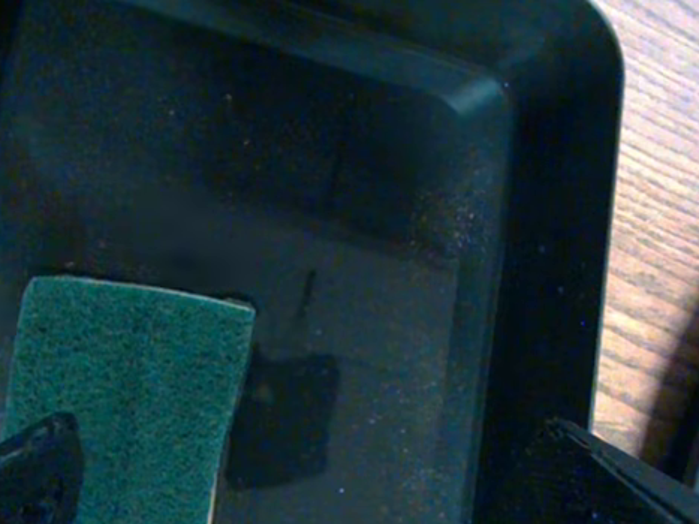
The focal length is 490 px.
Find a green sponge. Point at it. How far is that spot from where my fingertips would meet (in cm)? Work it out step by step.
Where the fingertips would meet: pixel (302, 443), depth ≈ 9.5 cm
Green sponge: pixel (132, 352), depth ≈ 12.1 cm
Ahead = object depth - fingertip depth = 12.1 - 9.5 = 2.6 cm
Right of the fingertips ≈ -4.3 cm
Down from the fingertips ≈ -1.3 cm
Straight-line distance = √(ahead² + right² + down²) = √(2.6² + (-4.3)² + (-1.3)²) = 5.2 cm
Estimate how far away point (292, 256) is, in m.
0.160
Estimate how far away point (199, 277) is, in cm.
15.2
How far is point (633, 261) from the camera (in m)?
0.198
